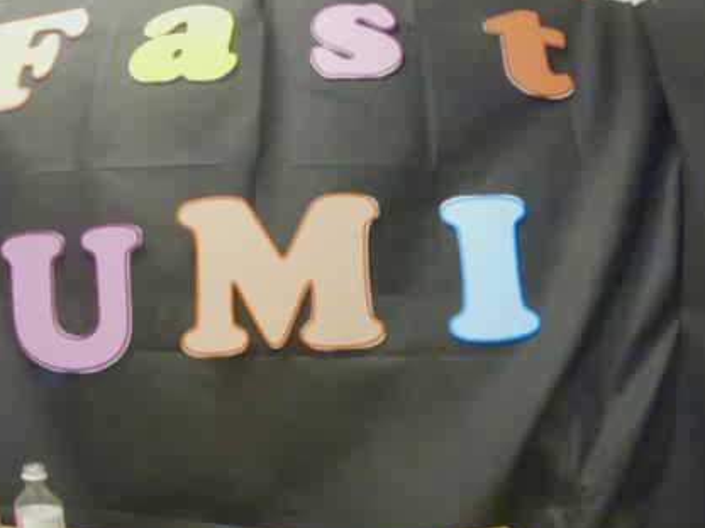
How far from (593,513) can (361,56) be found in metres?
1.12

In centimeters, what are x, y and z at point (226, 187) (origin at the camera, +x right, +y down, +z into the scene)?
(-23.4, -17.1, 102.2)

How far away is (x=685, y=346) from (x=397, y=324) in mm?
546

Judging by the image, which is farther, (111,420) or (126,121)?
(126,121)

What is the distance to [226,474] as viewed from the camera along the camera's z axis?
0.91 metres

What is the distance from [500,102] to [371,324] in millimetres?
586

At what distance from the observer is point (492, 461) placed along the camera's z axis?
87.5 cm

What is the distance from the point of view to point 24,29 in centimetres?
107.9

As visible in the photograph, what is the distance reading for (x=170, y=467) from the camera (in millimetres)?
904

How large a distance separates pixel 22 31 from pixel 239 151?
2.365 feet

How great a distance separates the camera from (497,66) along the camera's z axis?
3.598ft

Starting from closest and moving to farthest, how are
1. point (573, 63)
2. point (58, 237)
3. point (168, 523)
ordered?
point (168, 523), point (58, 237), point (573, 63)

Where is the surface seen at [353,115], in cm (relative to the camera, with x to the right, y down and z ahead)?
(0.5, -33.9, 106.8)

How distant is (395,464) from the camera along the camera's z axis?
2.948 ft

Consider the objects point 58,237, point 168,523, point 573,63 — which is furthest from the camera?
point 573,63

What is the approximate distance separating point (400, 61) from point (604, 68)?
44.8cm

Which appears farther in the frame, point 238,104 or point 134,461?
point 238,104

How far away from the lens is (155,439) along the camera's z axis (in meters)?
0.92

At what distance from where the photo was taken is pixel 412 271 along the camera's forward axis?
99.7 cm

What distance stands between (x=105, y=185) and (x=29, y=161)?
20.1cm

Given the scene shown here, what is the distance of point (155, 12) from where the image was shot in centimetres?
111.7

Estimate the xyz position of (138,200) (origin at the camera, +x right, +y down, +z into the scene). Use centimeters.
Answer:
(-40.6, -15.0, 100.7)
